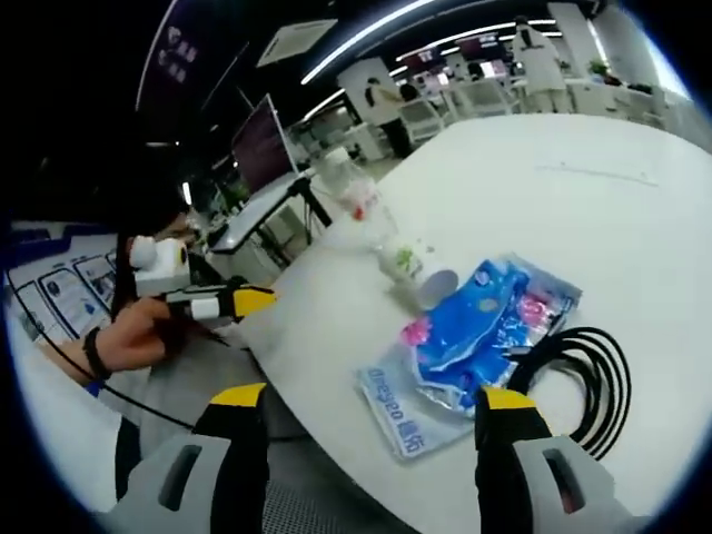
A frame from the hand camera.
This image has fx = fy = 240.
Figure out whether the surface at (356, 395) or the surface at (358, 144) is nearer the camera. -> The surface at (356, 395).
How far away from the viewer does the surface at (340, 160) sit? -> Approx. 30.8 centimeters.
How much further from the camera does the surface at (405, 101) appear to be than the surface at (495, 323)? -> Approx. 190.7 centimeters.
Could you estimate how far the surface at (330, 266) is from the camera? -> Approx. 44.4 centimeters.
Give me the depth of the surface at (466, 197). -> Approx. 38.9 centimeters.
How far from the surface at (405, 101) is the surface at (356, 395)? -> Approx. 281.9 centimeters.
